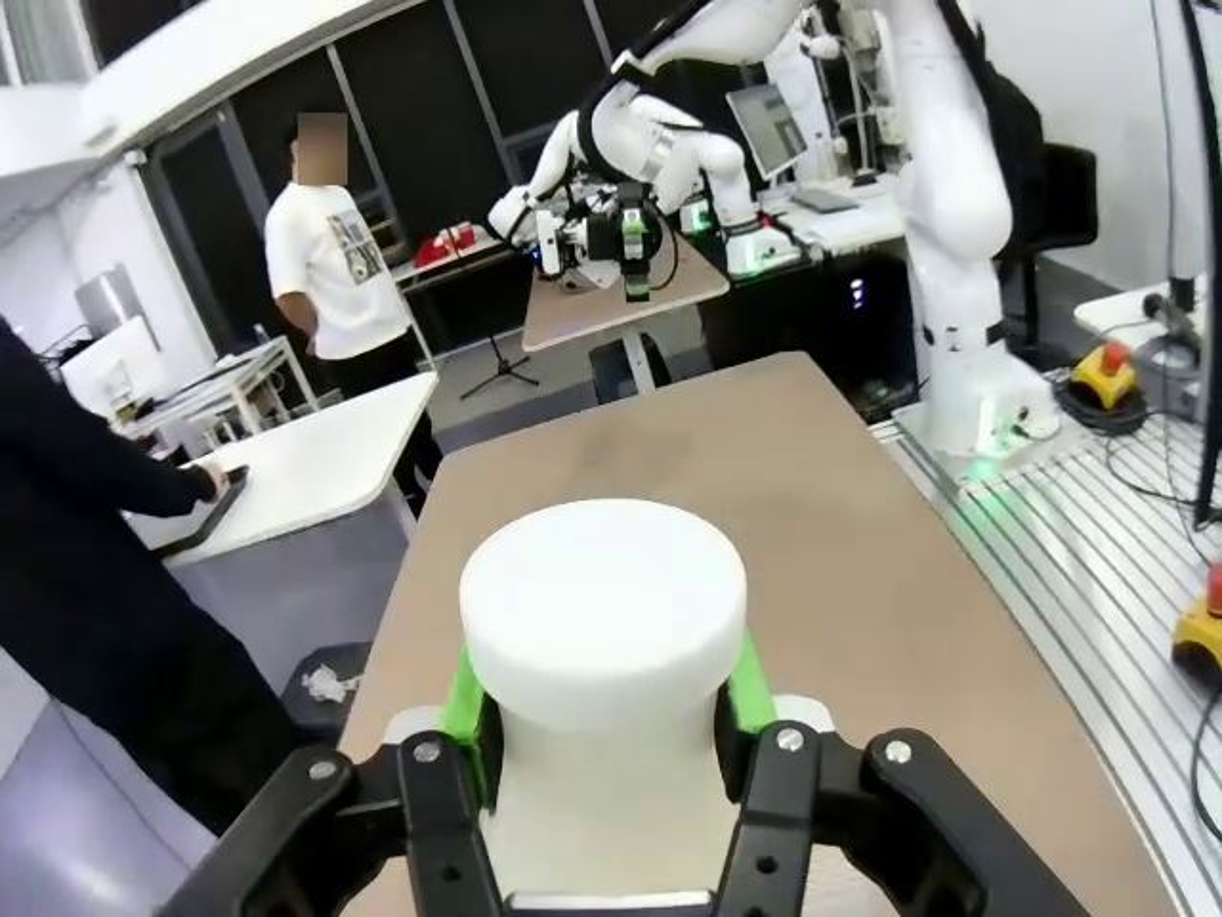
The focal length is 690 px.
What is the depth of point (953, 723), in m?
0.41
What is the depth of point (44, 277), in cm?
388.7
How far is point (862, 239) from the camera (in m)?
1.78
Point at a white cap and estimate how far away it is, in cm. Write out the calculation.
Position in the image: (604, 606)
Opposite edges: (463, 616), (743, 616)
Span in the image = 743 - 463 = 280 px
Actual span ≈ 4.7 cm
Depth = focal length × actual span / span in the image = 690 × 4.7 / 280 = 11.6 cm
